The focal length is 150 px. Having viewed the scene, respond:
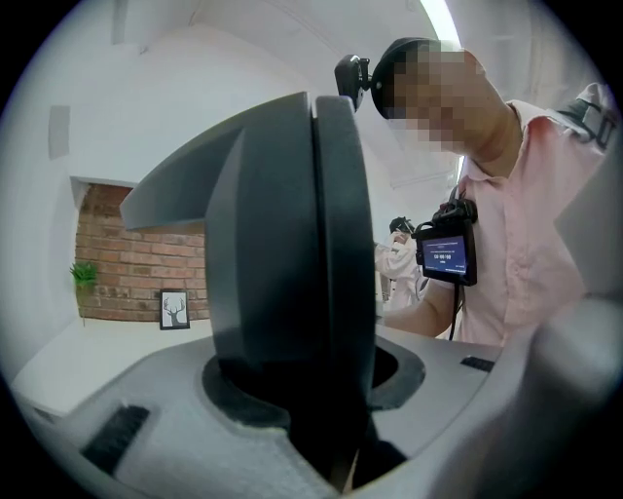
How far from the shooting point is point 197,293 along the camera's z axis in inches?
26.66

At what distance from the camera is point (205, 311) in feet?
2.308

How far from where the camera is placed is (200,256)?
0.698m

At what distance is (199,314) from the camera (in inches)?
26.59
